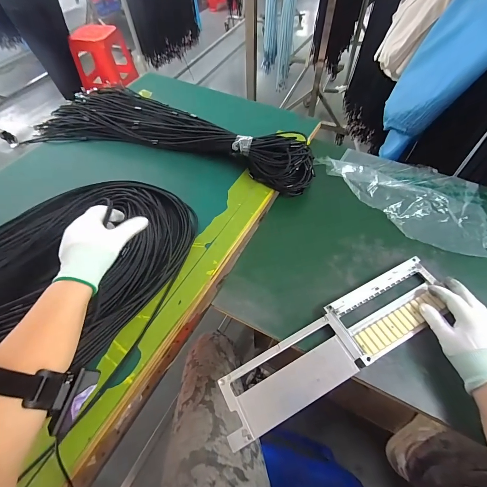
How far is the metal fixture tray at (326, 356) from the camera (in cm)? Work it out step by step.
Edges: (230, 411), (432, 275)
Actual span ≈ 37.1 cm
Span in the image = √((432 − 230)² + (411 − 275)²) = 244 px
Focal length ≈ 270 px
Depth = focal length × actual span ÷ span in the image = 270 × 37.1 ÷ 244 = 41.1 cm
